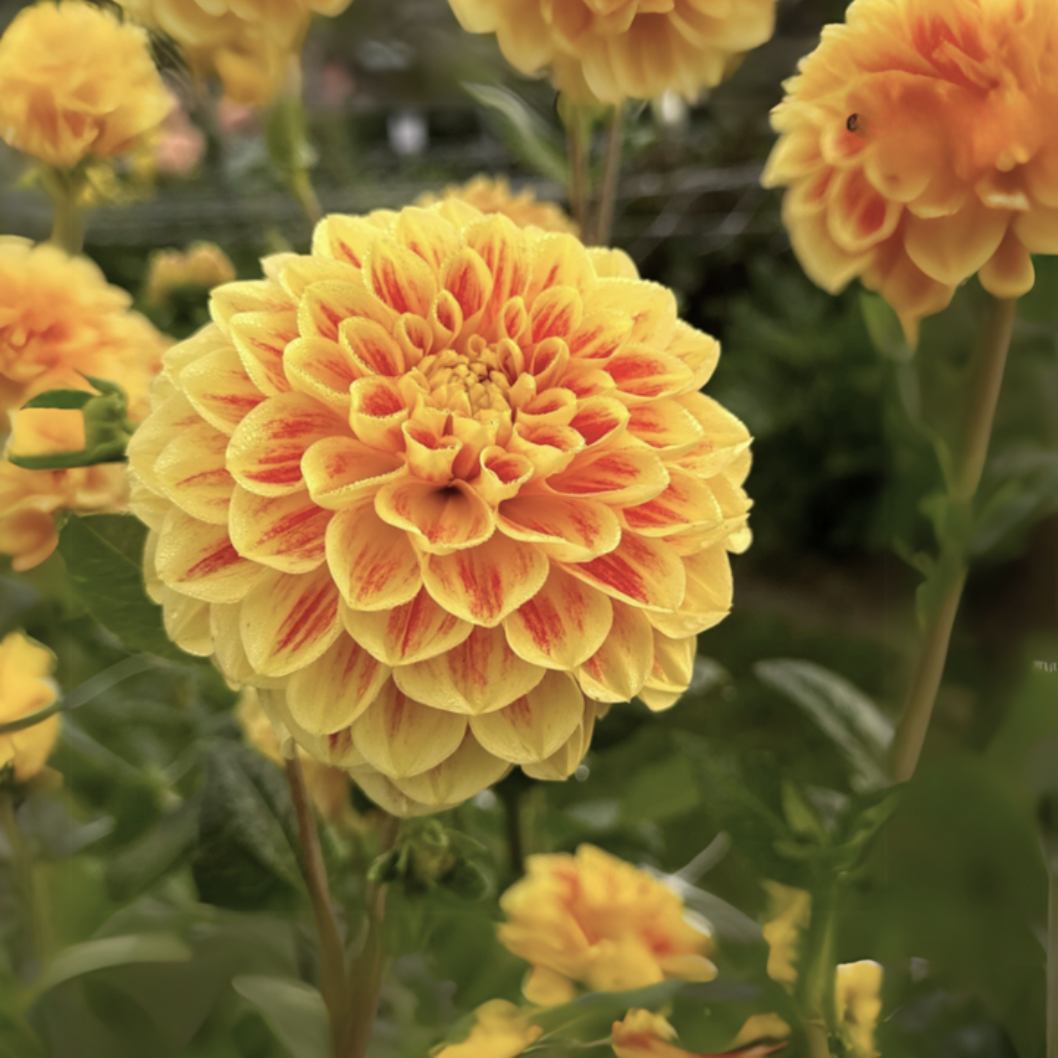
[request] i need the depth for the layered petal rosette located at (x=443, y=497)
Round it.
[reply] I'd say 11 in.
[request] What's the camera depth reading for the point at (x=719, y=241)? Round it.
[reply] The depth is 15 in.
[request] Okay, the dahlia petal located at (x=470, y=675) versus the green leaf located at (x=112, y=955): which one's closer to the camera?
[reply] The nearer one is the dahlia petal.
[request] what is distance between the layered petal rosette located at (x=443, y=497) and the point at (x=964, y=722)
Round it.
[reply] About 5 in, straight-line.
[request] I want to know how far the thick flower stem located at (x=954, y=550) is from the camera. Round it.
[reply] It's 13 in away.
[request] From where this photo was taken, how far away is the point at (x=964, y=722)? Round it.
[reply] Depth: 13 in.
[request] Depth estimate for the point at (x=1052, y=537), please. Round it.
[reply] I'd say 13 in.
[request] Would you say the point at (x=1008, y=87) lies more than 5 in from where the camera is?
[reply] Yep
